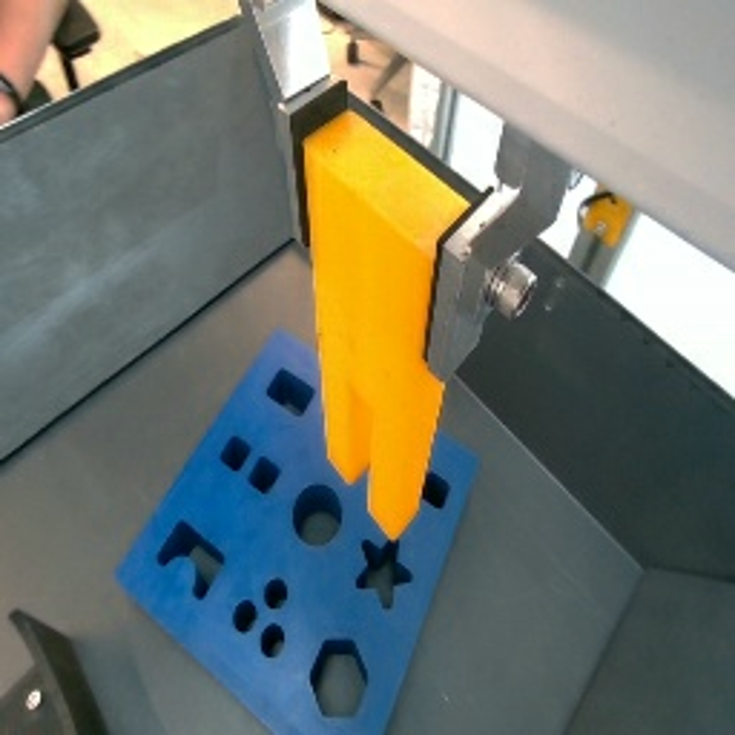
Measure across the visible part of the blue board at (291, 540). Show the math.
True span: about 22.6 cm
Edge pixels: (184, 470), (420, 624)
Apparent span = sqrt((420 - 184)^2 + (624 - 470)^2) = 282 px
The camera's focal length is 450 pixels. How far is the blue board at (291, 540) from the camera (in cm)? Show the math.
Distance from the camera = focal length * true span / apparent span = 450 * 22.6 / 282 = 36.1 cm
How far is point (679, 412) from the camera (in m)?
0.356
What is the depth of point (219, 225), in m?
0.550
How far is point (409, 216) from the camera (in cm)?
12.2
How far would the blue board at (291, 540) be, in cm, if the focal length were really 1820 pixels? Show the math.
Distance from the camera = focal length * true span / apparent span = 1820 * 22.6 / 282 = 145.9 cm
